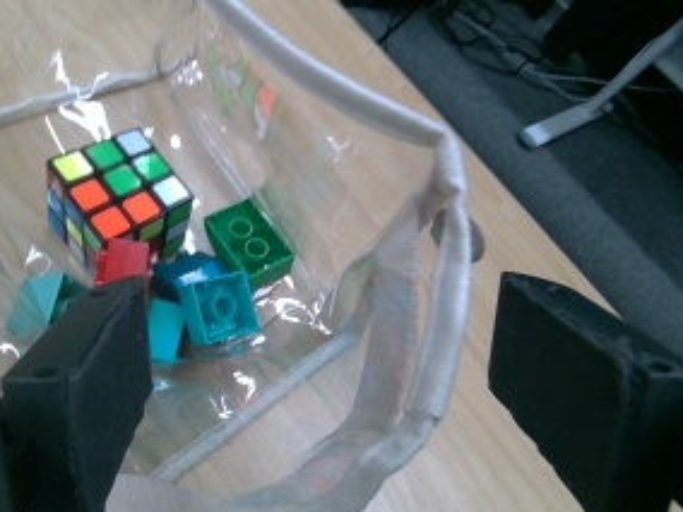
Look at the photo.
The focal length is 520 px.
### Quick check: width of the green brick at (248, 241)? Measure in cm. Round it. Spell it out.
Four centimetres

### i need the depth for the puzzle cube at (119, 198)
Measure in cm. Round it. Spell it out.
Twenty-six centimetres

